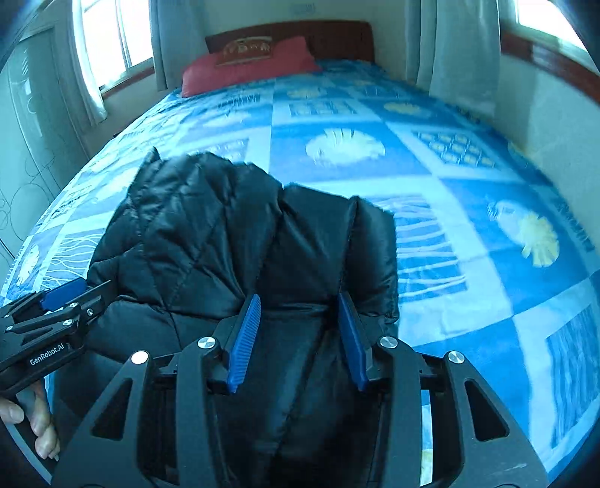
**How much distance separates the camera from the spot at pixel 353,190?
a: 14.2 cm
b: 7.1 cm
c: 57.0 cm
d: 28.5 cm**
d: 28.5 cm

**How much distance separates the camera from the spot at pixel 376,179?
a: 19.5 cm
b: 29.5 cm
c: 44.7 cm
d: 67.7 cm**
b: 29.5 cm

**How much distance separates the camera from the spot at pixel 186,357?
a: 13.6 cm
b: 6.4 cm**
b: 6.4 cm

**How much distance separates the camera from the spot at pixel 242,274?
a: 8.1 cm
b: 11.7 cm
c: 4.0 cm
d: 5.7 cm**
b: 11.7 cm

